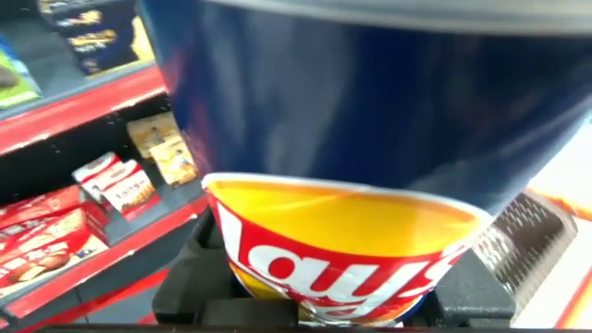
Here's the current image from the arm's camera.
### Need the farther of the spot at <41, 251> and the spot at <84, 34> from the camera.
The spot at <41, 251>

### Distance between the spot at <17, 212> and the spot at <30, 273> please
14.3 cm

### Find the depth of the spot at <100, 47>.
44.6 cm

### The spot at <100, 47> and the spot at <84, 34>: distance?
2.6 cm

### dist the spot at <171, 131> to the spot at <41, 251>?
40.1 cm

